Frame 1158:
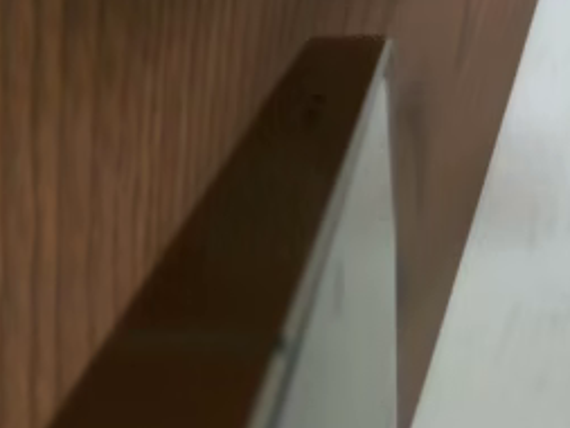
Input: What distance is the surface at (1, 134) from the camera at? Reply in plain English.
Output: Its depth is about 24.2 centimeters.
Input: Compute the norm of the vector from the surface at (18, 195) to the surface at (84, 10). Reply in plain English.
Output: About 6.8 centimeters apart.
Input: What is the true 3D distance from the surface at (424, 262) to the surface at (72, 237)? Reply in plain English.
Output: Roughly 26.7 centimeters in a straight line.
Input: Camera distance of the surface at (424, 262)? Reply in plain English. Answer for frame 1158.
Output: Somewhere near 48.5 centimeters.
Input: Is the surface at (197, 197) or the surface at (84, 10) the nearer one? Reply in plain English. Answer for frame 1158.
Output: Going with the surface at (84, 10).
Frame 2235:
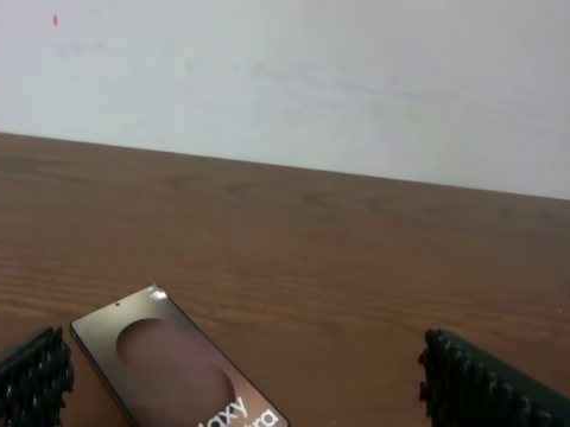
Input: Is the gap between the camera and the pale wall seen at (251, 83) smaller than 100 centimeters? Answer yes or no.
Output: yes
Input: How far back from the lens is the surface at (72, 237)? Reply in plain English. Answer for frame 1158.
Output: Approximately 28.4 centimeters.
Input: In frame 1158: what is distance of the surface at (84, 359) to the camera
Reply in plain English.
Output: 32.1 centimeters from the camera.
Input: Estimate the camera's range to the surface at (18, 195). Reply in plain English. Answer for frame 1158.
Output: It's roughly 25.8 centimeters from the lens.
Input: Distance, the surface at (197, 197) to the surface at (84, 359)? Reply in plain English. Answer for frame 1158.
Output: Estimated: 8.7 centimeters.
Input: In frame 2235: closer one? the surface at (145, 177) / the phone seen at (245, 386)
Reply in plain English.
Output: The phone seen at (245, 386), it seems.
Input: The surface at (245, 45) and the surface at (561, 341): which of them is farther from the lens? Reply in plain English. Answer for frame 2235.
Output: Looks like the surface at (245, 45).
